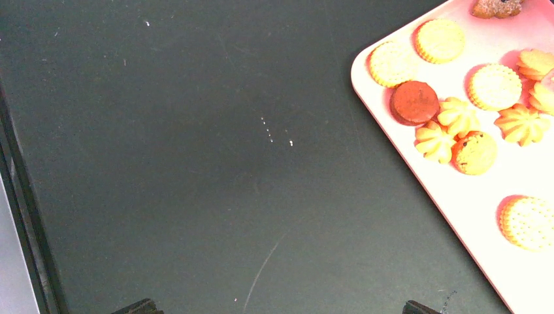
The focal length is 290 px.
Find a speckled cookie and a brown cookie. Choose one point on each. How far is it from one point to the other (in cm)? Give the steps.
Speckled cookie: at (474, 152), depth ≈ 26.2 cm
Brown cookie: at (415, 102), depth ≈ 27.3 cm
Offset across the image ≈ 7.0 cm
Depth offset = 27.3 − 26.2 = 1.1 cm
Total distance = √(offset across the image² + depth offset²) = √(7.0² + 1.1²) = 7.1 cm
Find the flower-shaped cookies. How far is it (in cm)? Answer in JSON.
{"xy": [457, 117], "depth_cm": 26.5}
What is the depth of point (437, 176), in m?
0.275
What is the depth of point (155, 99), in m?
0.317
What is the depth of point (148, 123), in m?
0.313
